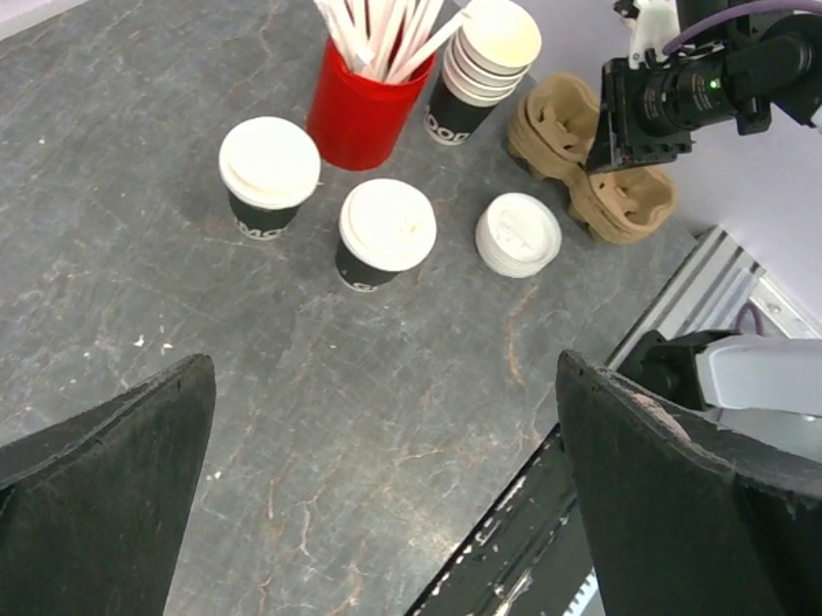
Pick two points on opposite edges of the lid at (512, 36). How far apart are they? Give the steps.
Real size ≈ 7.9 cm
Endpoints: (469, 15), (539, 50)
Size in pixels = sqrt((539 - 469)^2 + (50 - 15)^2) = 78 px
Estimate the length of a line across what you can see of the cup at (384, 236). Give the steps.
Real size ≈ 8.8 cm
Endpoints: (339, 232), (435, 241)
Size in pixels = sqrt((435 - 339)^2 + (241 - 232)^2) = 96 px
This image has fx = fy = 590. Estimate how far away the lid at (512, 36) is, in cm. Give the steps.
Depth = focal length * real size / size in pixels = 590 * 7.9 / 78 = 59.8 cm
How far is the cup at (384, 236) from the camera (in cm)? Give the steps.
Depth = focal length * real size / size in pixels = 590 * 8.8 / 96 = 54.1 cm
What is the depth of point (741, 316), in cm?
76.2
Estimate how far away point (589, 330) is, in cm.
69.4
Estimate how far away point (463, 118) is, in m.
0.670
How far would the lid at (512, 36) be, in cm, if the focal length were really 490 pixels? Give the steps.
Depth = focal length * real size / size in pixels = 490 * 7.9 / 78 = 49.6 cm
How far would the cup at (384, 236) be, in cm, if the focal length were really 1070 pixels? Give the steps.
Depth = focal length * real size / size in pixels = 1070 * 8.8 / 96 = 98.1 cm
